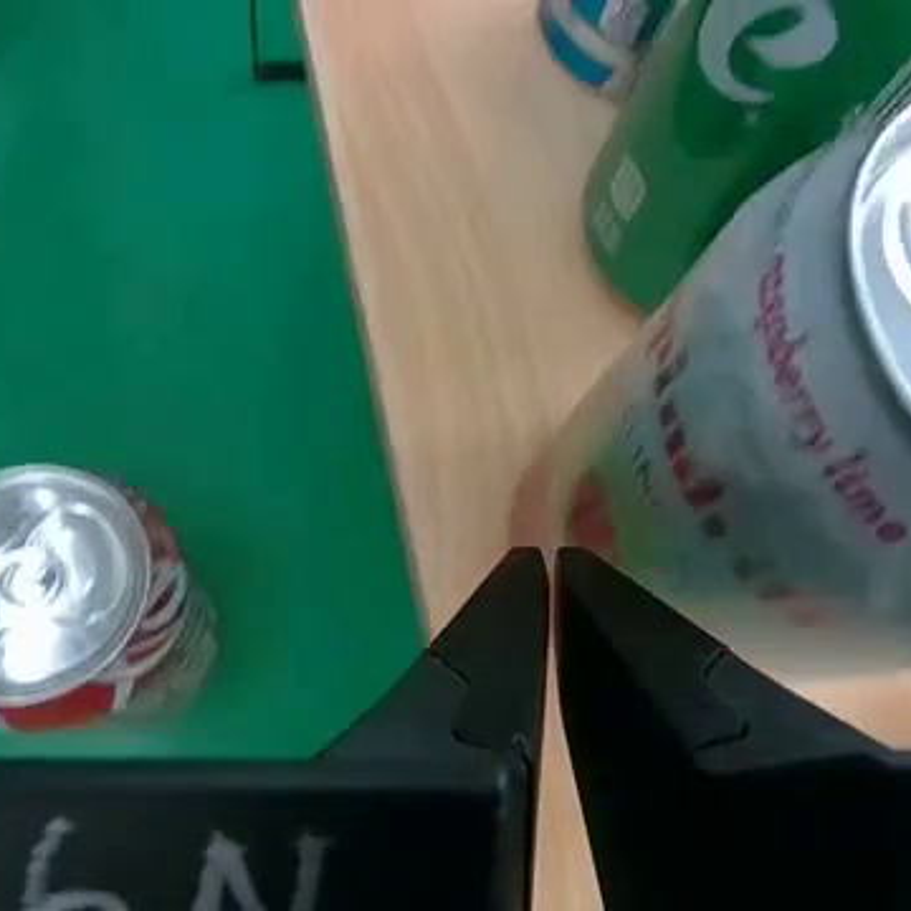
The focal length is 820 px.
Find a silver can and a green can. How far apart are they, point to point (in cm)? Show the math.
Silver can: pixel (54, 623), depth ≈ 18.5 cm
Green can: pixel (770, 72), depth ≈ 13.8 cm
Difference across the image ≈ 17.9 cm
Depth difference = 18.5 − 13.8 = 4.7 cm
Distance = √(difference across the image² + depth difference²) = √(17.9² + 4.7²) = 18.5 cm
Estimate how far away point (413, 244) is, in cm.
20.8
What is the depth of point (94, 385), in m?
0.326
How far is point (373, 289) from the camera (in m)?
0.202
